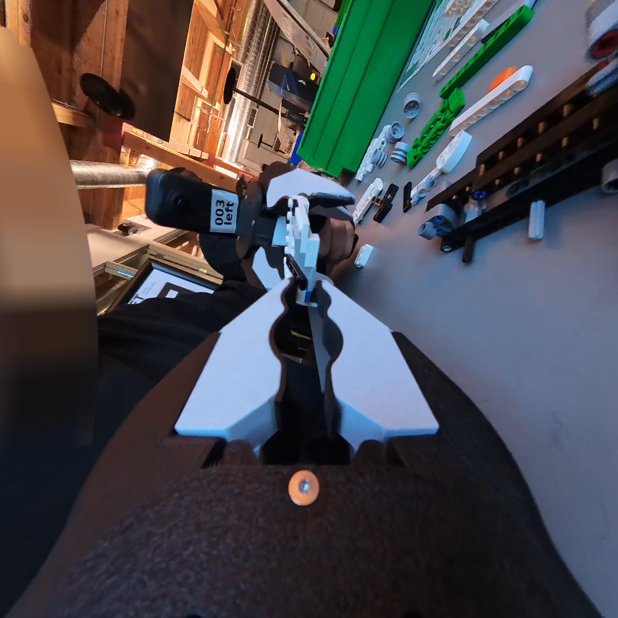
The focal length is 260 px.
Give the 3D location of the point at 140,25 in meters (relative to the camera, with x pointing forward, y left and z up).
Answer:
(2.895, 1.881, 3.164)

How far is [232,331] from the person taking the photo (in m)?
0.096

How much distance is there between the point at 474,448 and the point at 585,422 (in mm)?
51

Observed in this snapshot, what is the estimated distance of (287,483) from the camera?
0.051m

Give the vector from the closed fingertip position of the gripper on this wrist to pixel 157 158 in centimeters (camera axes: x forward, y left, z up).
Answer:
(322.4, 197.1, 194.4)

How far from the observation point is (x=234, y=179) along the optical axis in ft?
12.399

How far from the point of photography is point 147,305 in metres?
0.414

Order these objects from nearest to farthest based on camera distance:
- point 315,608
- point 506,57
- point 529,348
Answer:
point 315,608 < point 529,348 < point 506,57

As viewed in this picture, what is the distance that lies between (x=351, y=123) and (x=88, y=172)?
326.8 cm

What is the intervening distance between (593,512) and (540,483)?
13 mm

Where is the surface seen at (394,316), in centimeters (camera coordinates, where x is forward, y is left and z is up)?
(19.4, -6.4, -0.6)

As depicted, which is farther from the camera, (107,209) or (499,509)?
(107,209)

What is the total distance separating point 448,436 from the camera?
0.062m

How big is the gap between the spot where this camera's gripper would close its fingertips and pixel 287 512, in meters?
0.118

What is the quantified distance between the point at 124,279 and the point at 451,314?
4.221 m

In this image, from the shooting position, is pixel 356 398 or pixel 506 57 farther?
pixel 506 57

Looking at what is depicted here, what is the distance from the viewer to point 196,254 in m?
4.972

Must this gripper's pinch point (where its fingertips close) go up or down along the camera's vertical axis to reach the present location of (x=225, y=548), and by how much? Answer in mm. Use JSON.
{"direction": "down", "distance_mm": 54}

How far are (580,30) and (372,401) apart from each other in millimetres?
203

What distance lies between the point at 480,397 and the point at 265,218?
0.667 ft

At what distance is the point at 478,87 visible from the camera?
189mm

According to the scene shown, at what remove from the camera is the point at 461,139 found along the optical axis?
0.175 meters

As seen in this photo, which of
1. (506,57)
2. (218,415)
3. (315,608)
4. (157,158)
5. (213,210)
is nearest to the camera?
(315,608)

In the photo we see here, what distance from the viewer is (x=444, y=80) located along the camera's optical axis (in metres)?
0.242

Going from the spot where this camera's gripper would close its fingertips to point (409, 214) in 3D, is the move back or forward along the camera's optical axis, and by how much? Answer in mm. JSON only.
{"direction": "forward", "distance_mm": 70}

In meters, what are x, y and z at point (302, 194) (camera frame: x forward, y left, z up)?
(0.168, 0.004, 0.074)
